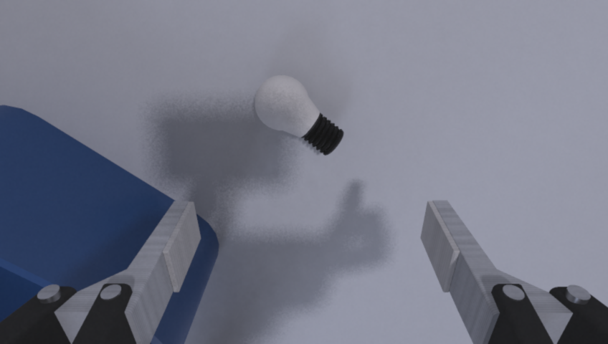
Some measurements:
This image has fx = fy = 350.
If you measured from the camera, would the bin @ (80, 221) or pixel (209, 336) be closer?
Weighing the bin @ (80, 221) against pixel (209, 336) for camera distance, the nearer is the bin @ (80, 221).
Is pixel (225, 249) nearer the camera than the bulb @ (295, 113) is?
nope
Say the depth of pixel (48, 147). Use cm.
Pixel (48, 147) has a depth from the camera of 19 cm.
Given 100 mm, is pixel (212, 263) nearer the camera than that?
nope
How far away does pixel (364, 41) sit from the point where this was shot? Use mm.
The camera sees pixel (364, 41) at a depth of 175 mm.
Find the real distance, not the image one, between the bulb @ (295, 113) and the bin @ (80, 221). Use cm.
The distance from the bulb @ (295, 113) to the bin @ (80, 221) is 12 cm.
